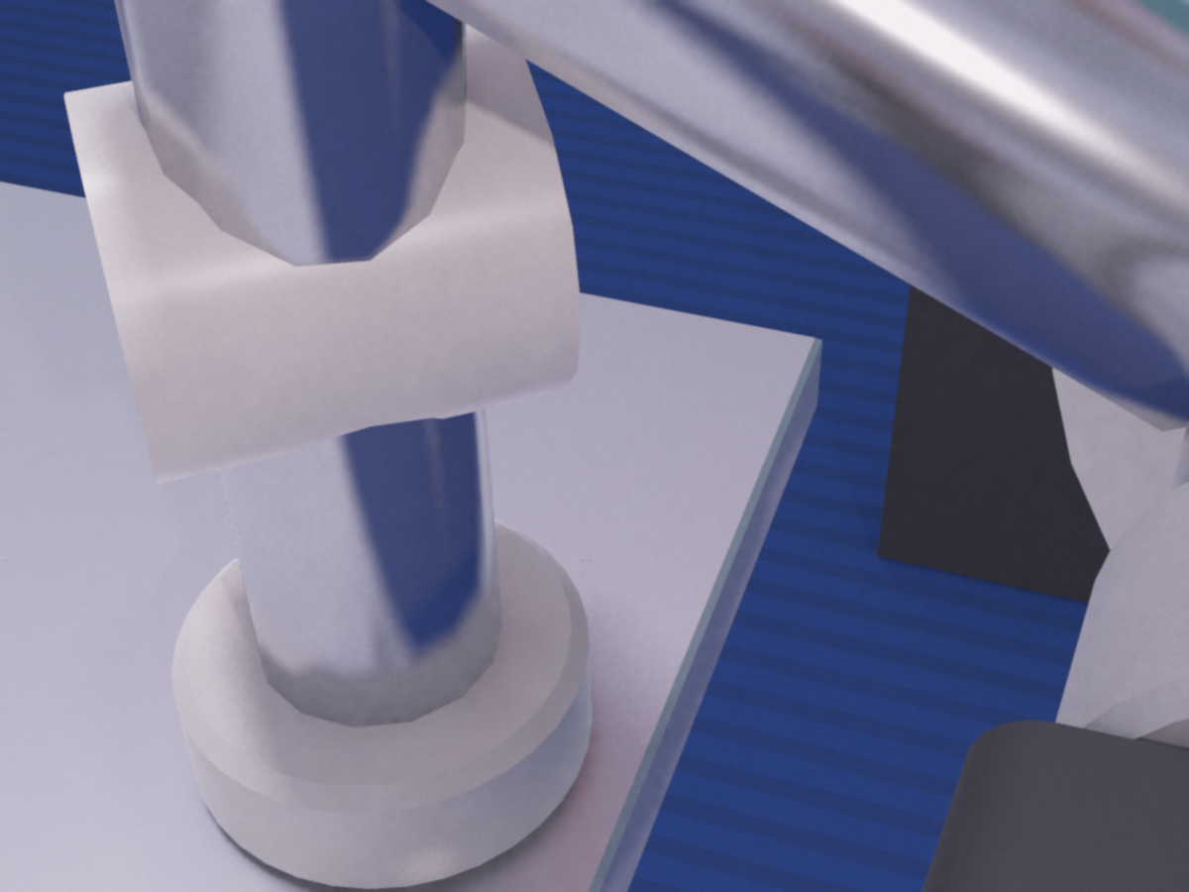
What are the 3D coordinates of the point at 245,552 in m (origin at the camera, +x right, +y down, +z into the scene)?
(-0.072, 0.022, 0.361)

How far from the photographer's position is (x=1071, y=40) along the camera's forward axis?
0.770 feet

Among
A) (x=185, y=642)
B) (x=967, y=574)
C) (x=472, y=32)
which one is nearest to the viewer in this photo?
(x=472, y=32)

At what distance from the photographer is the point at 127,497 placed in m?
0.490

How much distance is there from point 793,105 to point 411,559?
14.9cm

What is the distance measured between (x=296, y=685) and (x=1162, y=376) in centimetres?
20.1

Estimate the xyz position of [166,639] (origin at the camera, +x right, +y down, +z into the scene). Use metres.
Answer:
(-0.109, 0.050, 0.449)

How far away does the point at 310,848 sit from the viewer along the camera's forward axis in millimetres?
380

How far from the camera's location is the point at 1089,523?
1382 mm

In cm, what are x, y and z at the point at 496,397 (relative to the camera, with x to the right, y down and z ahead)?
(-1.8, -0.9, 33.1)

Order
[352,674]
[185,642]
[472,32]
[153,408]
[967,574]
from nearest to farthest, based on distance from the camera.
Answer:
[153,408], [472,32], [352,674], [185,642], [967,574]

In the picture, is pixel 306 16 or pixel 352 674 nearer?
pixel 306 16

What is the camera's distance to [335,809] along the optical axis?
1.211 ft

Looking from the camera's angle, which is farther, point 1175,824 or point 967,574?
point 967,574

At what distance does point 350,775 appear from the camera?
37.1 centimetres

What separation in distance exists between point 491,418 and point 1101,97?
11.62 inches

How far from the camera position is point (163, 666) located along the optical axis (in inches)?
17.40

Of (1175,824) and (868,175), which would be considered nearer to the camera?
(1175,824)

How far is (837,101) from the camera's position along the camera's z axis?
0.772 ft

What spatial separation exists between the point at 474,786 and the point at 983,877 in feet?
0.694

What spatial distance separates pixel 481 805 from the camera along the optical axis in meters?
0.378

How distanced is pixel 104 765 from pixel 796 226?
1.507 metres

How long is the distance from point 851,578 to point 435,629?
1.129 m
